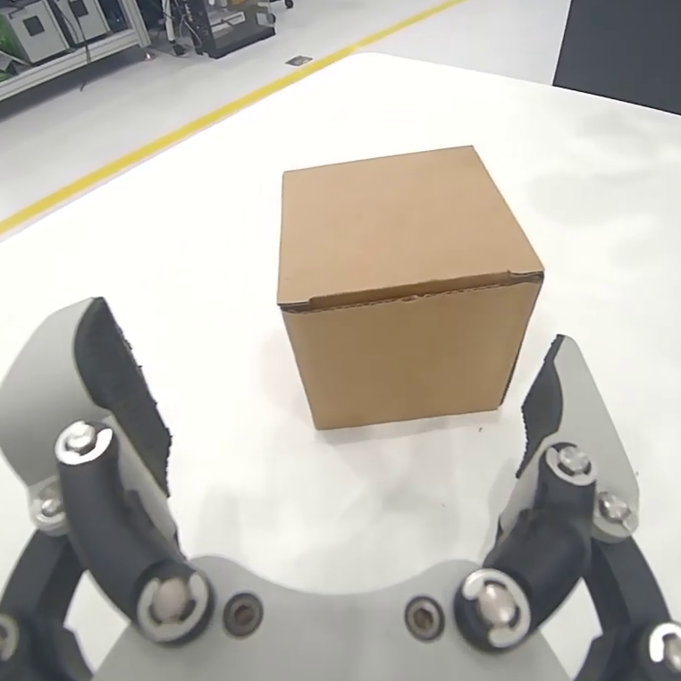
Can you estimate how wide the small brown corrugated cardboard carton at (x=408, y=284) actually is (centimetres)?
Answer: 7.9 cm
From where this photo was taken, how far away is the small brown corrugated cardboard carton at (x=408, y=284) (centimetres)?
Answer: 12.9 cm
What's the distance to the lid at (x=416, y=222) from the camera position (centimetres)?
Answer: 14.6 cm
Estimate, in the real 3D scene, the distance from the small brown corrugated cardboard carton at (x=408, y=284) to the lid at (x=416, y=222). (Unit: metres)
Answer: 0.029 m
